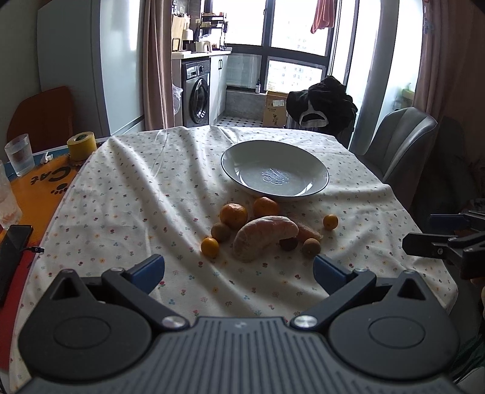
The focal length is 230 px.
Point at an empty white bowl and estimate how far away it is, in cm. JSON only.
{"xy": [242, 171], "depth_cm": 44.4}
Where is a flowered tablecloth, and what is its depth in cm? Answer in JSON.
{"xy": [127, 194], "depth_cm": 37.7}
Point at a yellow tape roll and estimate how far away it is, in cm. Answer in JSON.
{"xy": [81, 146], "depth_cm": 45.5}
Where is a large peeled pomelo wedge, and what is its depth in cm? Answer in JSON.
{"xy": [261, 238], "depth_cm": 29.3}
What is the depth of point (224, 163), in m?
0.416
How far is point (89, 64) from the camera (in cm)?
71.1
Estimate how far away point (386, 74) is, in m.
0.993
